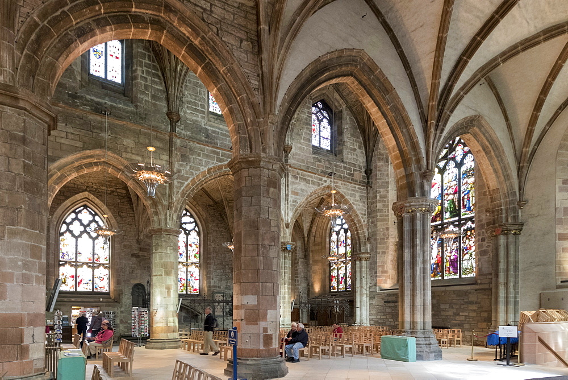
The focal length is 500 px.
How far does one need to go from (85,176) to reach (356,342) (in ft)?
43.5

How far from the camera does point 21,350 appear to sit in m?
6.63

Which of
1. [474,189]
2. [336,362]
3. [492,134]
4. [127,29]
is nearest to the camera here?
[127,29]

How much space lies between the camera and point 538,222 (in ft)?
54.8

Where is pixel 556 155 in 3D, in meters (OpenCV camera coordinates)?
(8.98, -1.15, 16.58)

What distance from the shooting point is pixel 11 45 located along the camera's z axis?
7219mm

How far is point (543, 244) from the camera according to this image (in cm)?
1644

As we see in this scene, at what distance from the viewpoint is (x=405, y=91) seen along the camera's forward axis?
13.9m

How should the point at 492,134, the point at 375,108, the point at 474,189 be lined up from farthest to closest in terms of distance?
the point at 474,189 → the point at 492,134 → the point at 375,108

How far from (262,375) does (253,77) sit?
5.98 metres

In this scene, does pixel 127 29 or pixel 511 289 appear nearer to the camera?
pixel 127 29

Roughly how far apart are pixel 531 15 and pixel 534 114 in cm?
416

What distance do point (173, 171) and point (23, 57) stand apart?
9418mm

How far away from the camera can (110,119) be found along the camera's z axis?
625 inches

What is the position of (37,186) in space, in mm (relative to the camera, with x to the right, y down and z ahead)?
(-3524, -45, 7207)

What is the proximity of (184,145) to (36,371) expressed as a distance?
1138 cm

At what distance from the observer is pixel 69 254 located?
20.5m

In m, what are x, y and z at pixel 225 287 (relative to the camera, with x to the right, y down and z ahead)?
(-2.90, 4.80, 24.83)

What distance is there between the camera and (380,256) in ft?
74.5

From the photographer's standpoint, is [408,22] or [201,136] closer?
[408,22]

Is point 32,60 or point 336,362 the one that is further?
point 336,362

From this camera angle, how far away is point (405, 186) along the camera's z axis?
14.0m

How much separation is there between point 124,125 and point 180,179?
2.54 m
